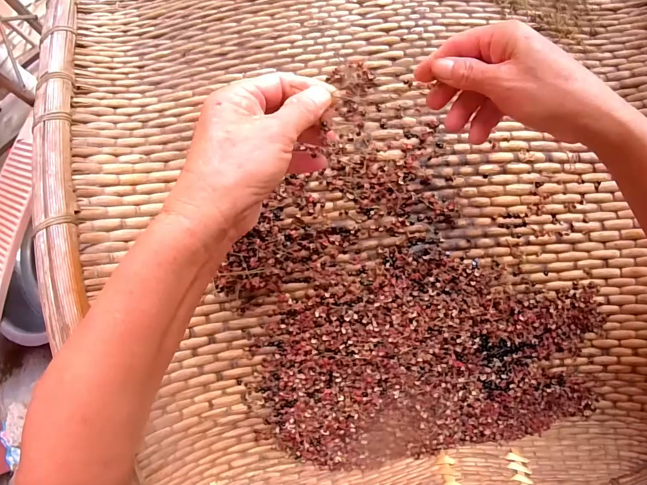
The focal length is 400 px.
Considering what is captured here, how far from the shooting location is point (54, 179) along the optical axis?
255 mm

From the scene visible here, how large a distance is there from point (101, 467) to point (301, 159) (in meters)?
0.23

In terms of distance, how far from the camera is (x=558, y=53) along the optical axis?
6.86 inches

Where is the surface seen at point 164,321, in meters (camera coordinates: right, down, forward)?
(-0.082, 0.038, 0.191)

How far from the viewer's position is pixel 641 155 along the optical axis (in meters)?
0.16

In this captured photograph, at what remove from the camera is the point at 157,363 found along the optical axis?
0.20 meters

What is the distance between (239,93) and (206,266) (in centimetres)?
9.6

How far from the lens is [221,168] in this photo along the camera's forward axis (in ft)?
0.61

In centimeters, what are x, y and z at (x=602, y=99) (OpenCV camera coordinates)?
(14.4, -8.2, 16.3)

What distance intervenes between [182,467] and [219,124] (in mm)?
281

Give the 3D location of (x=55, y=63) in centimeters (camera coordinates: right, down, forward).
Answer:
(-23.9, -17.1, 27.2)

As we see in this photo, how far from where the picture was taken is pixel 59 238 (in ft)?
0.82

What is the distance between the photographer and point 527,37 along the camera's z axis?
18.2 cm

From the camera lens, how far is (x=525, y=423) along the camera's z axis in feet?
1.04

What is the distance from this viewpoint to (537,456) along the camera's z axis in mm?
293
